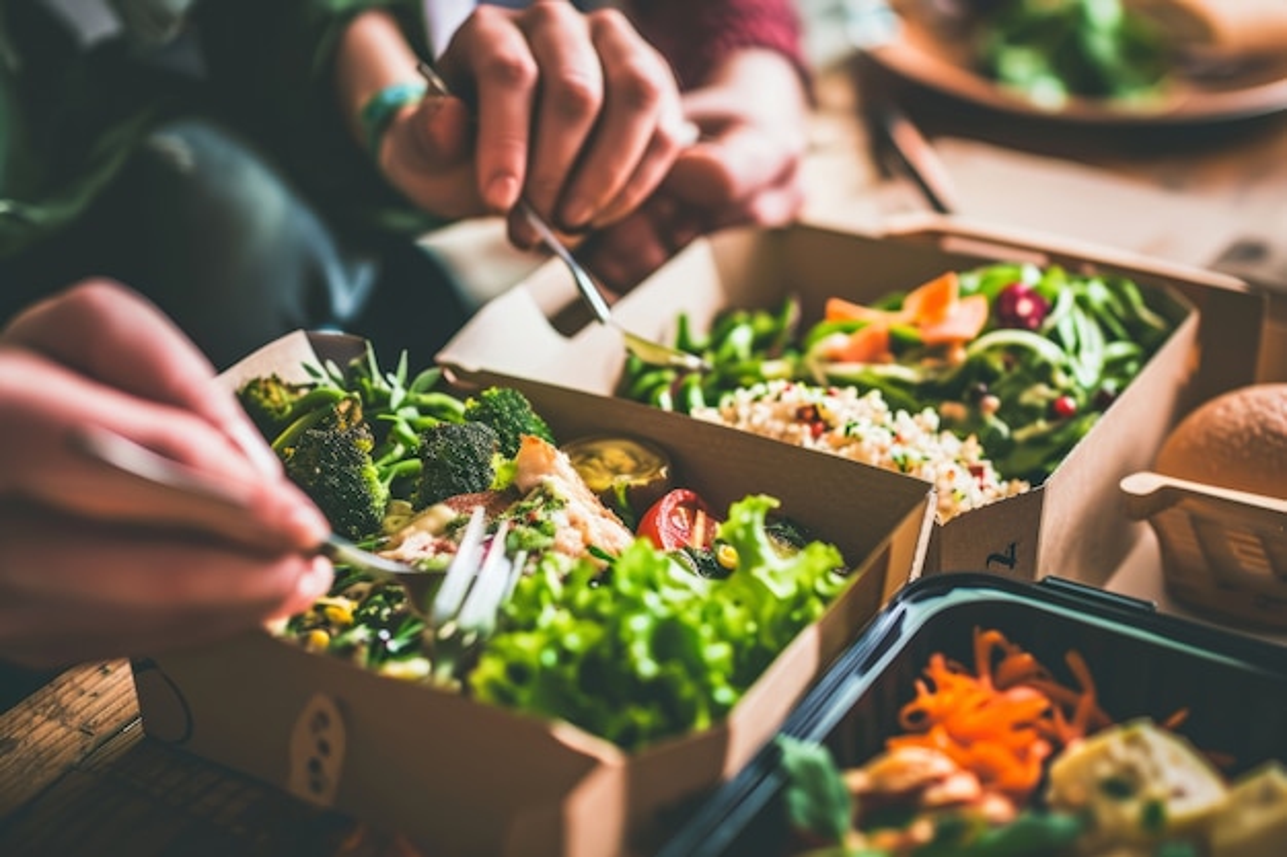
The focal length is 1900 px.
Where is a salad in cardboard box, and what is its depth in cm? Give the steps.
Location: (922, 368)
Opposite edges: (484, 313), (1248, 375)
Apparent span = √((1248 - 484)² + (375 - 313)²) = 767 px
Actual span ≈ 27.2 cm
Distance from the camera = focal length · actual span / apparent span = 1900 · 27.2 / 767 = 67.4 cm
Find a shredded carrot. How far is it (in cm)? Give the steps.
Location: (1000, 714)
Opposite edges: (899, 714), (1107, 716)
Apparent span = √((1107 - 899)² + (716 - 714)²) = 208 px
Actual span ≈ 5.3 cm
Distance from the camera = focal length · actual span / apparent span = 1900 · 5.3 / 208 = 48.4 cm
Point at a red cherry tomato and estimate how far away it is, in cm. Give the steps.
Location: (679, 520)
Opposite edges: (640, 523), (716, 520)
Apparent span = √((716 - 640)² + (523 - 520)²) = 76 px
Actual span ≈ 2.3 cm
Distance from the camera = focal length · actual span / apparent span = 1900 · 2.3 / 76 = 57.5 cm
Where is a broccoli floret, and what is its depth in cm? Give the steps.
Location: (340, 469)
Opposite edges: (321, 416), (364, 537)
Apparent span = √((364 - 321)² + (537 - 416)²) = 128 px
Actual span ≈ 3.8 cm
Distance from the camera = focal length · actual span / apparent span = 1900 · 3.8 / 128 = 56.4 cm
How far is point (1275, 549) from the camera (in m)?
0.553
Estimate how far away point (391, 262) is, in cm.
81.3
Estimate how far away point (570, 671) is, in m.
0.466
